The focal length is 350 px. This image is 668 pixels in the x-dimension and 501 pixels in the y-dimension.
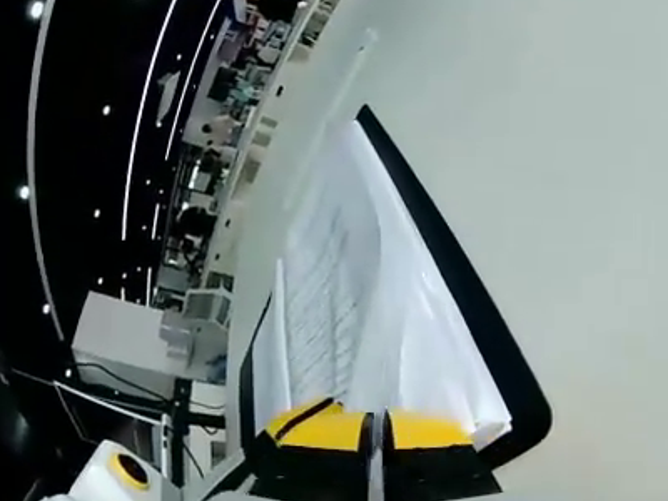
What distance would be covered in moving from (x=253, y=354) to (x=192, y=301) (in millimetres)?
3051

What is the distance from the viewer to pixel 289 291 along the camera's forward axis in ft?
1.218

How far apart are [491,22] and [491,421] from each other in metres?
0.219

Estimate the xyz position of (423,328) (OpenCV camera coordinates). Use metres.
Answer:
(0.039, 0.035, 0.151)

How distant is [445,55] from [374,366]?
0.212 meters

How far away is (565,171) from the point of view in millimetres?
110

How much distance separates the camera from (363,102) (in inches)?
13.68

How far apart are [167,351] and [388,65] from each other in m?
4.369

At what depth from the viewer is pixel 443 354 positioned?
13.6 cm

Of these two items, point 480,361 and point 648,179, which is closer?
point 648,179

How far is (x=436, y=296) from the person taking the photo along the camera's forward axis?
0.152 meters

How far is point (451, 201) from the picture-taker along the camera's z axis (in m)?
0.172

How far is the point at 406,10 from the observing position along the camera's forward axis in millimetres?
311

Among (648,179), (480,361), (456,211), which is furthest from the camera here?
(456,211)

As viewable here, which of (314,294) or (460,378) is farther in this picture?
(314,294)

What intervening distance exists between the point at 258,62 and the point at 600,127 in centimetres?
480.0

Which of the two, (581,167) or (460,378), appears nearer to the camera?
(581,167)

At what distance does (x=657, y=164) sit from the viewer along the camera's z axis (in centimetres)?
7.3

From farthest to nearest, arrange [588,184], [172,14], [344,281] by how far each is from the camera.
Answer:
[172,14]
[344,281]
[588,184]

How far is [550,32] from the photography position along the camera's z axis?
0.124m

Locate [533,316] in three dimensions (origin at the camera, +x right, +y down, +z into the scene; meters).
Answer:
(0.071, 0.023, 0.109)

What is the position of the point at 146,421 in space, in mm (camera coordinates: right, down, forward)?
(-378, 329, 563)

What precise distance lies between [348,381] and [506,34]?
0.228 metres
